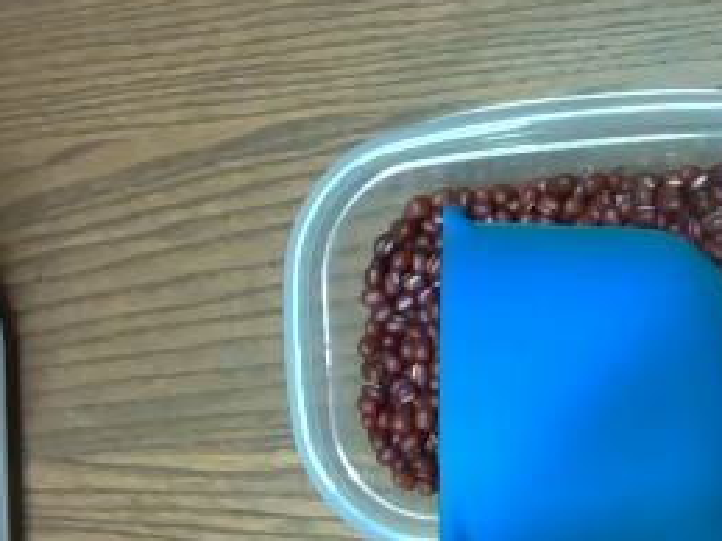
What distance is the red-brown beans at column 400, row 324 from the camera at?
Around 26.8 cm.

Find the distance between the spot at pixel column 177, row 489 and the camera.
Around 34.1 cm.

How far is the spot at pixel column 296, row 389 from where the picture was taken?
Roughly 24.8 cm.

distance from camera to the spot at pixel column 503, row 191?
Somewhere near 26.5 cm.

From this vantage point, how far off is the spot at pixel column 330, row 255?
I'd say 25.8 cm.

distance from camera to the spot at pixel column 400, row 6?
The spot at pixel column 400, row 6 sits about 32.4 cm away.

distance camera the spot at pixel column 419, row 296
Around 26.8 cm.

